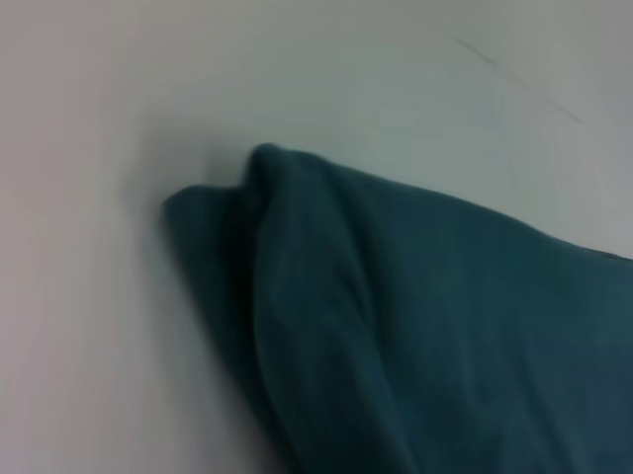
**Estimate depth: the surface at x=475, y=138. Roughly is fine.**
Maybe 362mm.

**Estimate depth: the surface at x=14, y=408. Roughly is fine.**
Maybe 147mm.

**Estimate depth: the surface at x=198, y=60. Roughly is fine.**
Maybe 237mm.

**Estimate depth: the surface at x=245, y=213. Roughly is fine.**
Maybe 217mm.

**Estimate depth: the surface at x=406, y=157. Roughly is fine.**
Maybe 305mm.

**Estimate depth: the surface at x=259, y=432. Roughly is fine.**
Maybe 188mm.

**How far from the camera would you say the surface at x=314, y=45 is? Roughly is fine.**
Its depth is about 292mm.

